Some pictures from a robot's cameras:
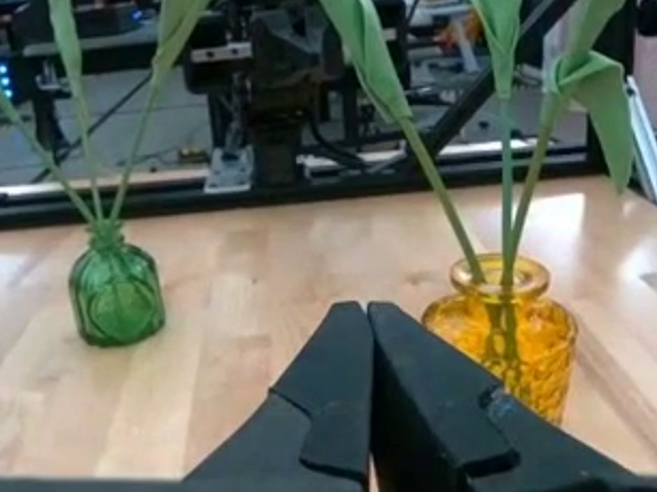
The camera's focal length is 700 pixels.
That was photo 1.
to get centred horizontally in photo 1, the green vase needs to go right.
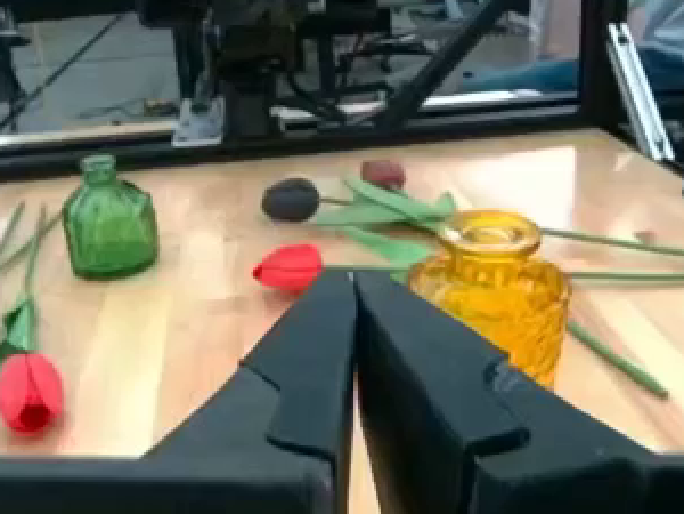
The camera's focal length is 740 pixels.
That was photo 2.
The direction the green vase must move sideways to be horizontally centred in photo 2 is right.
